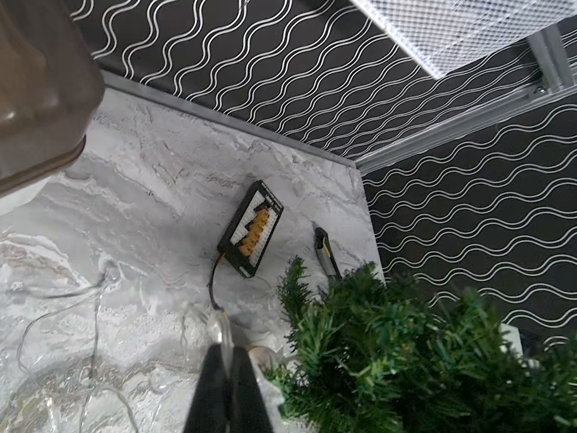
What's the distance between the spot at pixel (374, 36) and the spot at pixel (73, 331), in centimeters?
53.6 centimeters
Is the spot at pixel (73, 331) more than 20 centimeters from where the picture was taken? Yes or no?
Yes
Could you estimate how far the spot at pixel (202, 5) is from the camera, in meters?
0.356 meters
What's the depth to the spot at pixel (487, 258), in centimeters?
75.0 centimeters
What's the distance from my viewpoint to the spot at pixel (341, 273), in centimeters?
68.5 centimeters
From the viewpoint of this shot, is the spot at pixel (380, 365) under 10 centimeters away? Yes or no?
No
